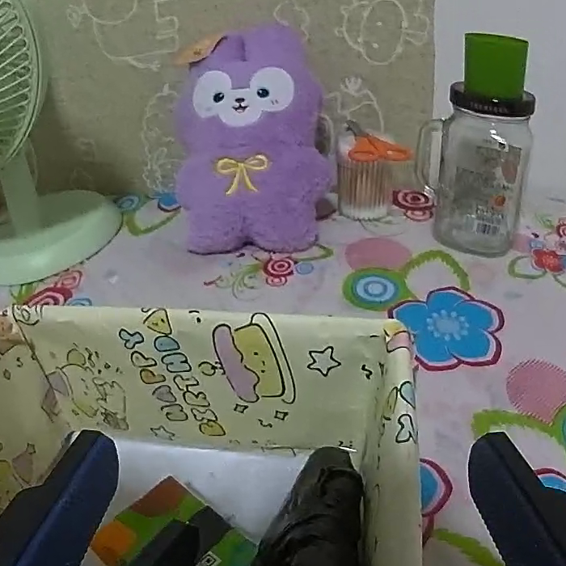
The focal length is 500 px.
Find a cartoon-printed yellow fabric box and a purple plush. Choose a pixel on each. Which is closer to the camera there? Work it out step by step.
Cartoon-printed yellow fabric box: at (257, 382), depth ~ 21.8 cm
Purple plush: at (253, 174), depth ~ 40.4 cm
Compare the depths: 21.8 < 40.4
Closer: cartoon-printed yellow fabric box
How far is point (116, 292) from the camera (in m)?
0.403
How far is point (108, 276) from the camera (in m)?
0.423
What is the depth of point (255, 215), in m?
0.411
